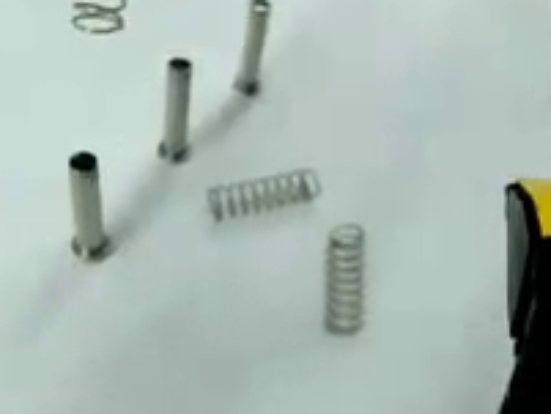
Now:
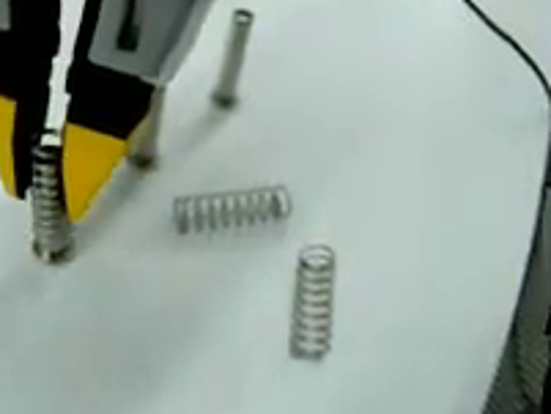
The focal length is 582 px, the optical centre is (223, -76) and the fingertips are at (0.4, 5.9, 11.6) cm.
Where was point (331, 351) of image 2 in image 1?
[364, 326]
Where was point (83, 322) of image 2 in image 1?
[121, 315]
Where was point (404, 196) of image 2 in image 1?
[428, 171]
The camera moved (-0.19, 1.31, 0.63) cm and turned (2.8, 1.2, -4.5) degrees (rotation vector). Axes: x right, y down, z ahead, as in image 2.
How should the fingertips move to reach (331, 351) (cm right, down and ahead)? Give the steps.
Same point in image 1: (364, 326)
Lens distortion: significant, but it mostly cancels in the depth
Without the rotation = (364, 326) rotated by (-2.8, -1.2, 4.5) degrees = (322, 377)
Shift in y = 377 - 351 = 26 px
Pixels from centre = 377 - (-76) = 453 px
Depth = (focal length * move down - pixels from centre * move ahead) / shift = (582 * 1.31 - 453 * 0.63) / 26 = (762.42 - 285.39) / 26 = 477.03 / 26 = 18.3 cm
Right of the camera ~ 4.3 cm
Down from the camera ~ 16.9 cm
From the fingertips = (right, down, depth) - fingertips = (4.3, 16.9, 18.3) - (0.4, 5.9, 11.6) = (3.9, 11.0, 6.7) cm
Is that point where the fingertips would close? no
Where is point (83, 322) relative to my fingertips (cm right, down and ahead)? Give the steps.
Same point in image 1: (121, 315)
Lens distortion: significant, but it mostly cancels in the depth
Without the rotation = (121, 315) rotated by (-2.8, -1.2, 4.5) degrees = (72, 349)
Shift in y = 349 - 322 = 27 px
Pixels from centre = 349 - (-76) = 425 px
Depth = (focal length * move down - pixels from centre * move ahead) / shift = (582 * 1.31 - 425 * 0.63) / 27 = (762.42 - 267.75) / 27 = 494.67 / 27 = 18.3 cm
Right of the camera ~ -5.4 cm
Down from the camera ~ 15.4 cm
From the fingertips = (right, down, depth) - fingertips = (-5.4, 15.4, 18.3) - (0.4, 5.9, 11.6) = (-5.8, 9.5, 6.7) cm
Is that point where the fingertips would close? no
